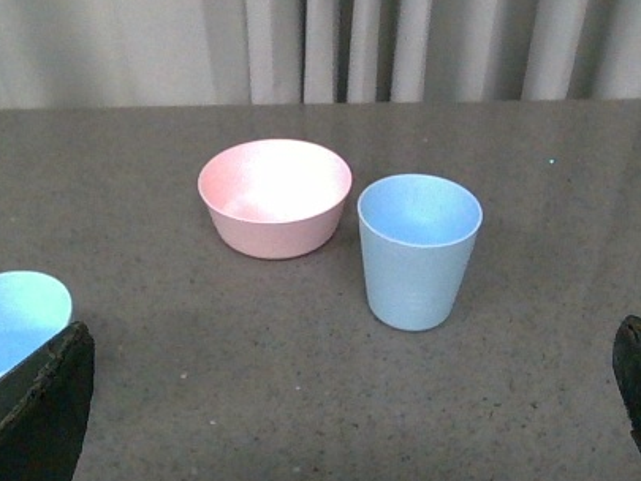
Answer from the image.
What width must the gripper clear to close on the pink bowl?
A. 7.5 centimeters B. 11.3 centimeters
B
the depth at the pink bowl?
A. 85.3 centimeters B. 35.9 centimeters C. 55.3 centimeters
C
